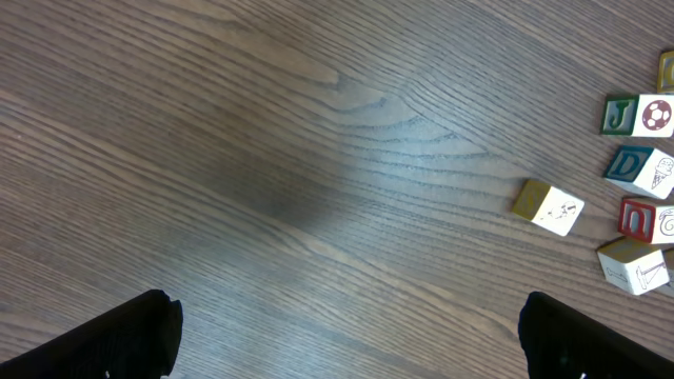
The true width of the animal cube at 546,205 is 3 cm.
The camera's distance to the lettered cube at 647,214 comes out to 26 cm.
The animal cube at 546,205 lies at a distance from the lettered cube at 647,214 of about 9 cm.
